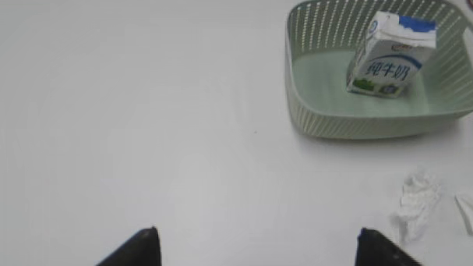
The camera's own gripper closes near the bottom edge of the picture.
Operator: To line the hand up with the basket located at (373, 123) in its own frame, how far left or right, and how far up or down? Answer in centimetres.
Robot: right 12.5 / down 3.8
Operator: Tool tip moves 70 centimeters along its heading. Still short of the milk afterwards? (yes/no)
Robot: No.
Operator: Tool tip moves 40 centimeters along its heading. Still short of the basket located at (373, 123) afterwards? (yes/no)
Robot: No.
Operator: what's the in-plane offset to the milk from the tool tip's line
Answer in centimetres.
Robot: right 14.5 / up 2.7
